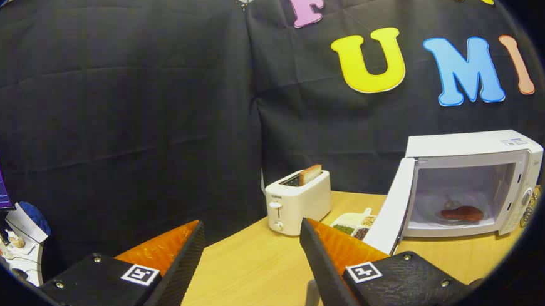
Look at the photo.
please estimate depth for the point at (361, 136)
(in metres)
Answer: 0.751 m
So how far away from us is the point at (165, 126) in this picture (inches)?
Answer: 26.6 in
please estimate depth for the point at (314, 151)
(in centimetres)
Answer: 88.4 cm
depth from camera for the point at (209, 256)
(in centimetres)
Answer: 45.2 cm
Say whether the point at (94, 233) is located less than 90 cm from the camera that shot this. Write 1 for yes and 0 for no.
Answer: 1
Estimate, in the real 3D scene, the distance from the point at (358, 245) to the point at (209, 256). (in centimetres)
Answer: 47.5 cm
